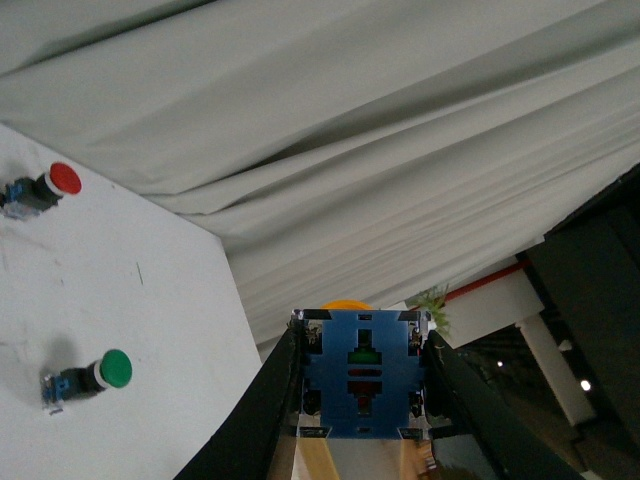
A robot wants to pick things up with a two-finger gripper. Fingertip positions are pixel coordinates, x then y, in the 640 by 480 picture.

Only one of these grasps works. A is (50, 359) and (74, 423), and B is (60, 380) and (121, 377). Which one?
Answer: B

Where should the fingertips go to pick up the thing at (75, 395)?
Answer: [[83, 349], [104, 407]]

